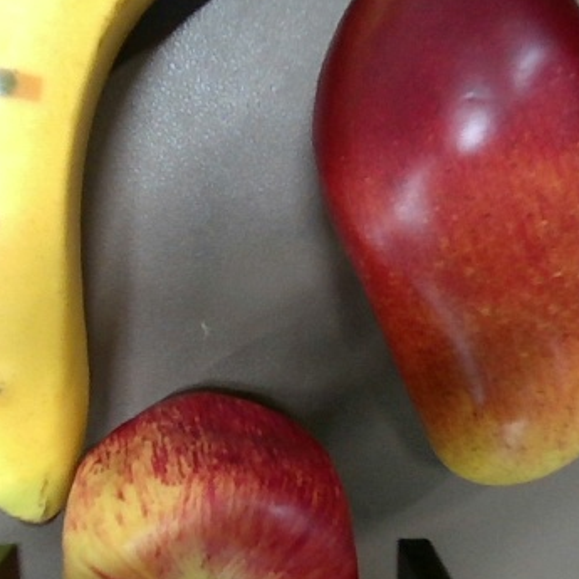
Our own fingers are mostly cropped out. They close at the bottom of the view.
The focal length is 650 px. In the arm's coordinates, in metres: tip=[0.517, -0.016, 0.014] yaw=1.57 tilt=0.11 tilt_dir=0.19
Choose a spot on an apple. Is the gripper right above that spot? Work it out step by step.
Apple: pixel (213, 554)
Spot straight below the gripper: (212, 556)
Offset right in the picture ≈ 0.002 m
Offset up in the picture ≈ 0.020 m
Picture right, in the arm's axes = (cos(yaw), sin(yaw)) = (cos(1.57), sin(1.57)) = (0.001, 1.000)
Picture up, in the arm's axes = (-sin(yaw), cos(yaw)) = (-1.000, 0.001)
Move = offset right × picture right + offset up × picture up = 0.002 × (0.001, 1.000) + 0.020 × (-1.000, 0.001) = (-0.020, 0.002) m
New position = tip + move = (0.517, -0.016) + (-0.020, 0.002) = (0.497, -0.014) m
Distance to move = √((-0.020)² + 0.002²) = 0.02010 m
Lined up (within 0.02 m)? 0.02010 ≥ 0.02, so no
